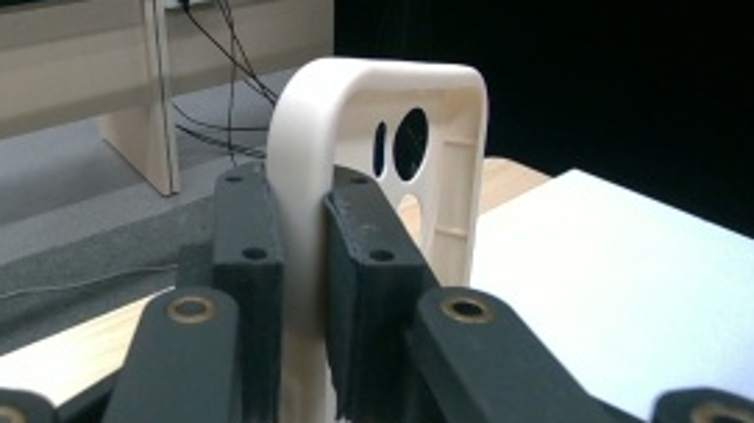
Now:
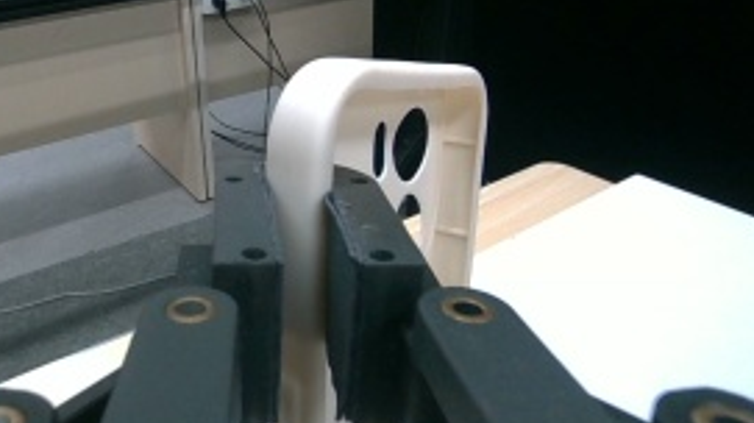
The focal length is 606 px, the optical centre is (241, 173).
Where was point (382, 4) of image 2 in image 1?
[342, 0]
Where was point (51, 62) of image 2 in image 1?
[10, 55]
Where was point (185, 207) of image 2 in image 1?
[149, 201]
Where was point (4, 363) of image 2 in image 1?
out of view
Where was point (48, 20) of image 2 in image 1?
[7, 13]
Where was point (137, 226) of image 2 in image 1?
[101, 221]
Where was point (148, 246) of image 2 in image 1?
[111, 241]
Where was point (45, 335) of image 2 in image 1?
[5, 331]
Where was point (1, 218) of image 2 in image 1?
out of view
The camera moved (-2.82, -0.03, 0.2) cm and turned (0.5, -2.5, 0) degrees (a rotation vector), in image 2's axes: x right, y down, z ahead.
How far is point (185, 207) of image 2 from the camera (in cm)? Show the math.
In image 1: (149, 201)
Lens distortion: small
Corrected for the turn = (149, 201) rotated by (-0.5, 2.5, 0) degrees = (176, 206)
Disparity in x = 176 - 185 = -9 px, too small to triangulate
Depth ~ 200.4 cm
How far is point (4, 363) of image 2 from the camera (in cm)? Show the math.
In image 1: out of view, so can't triangulate
Depth ~ 143.7 cm
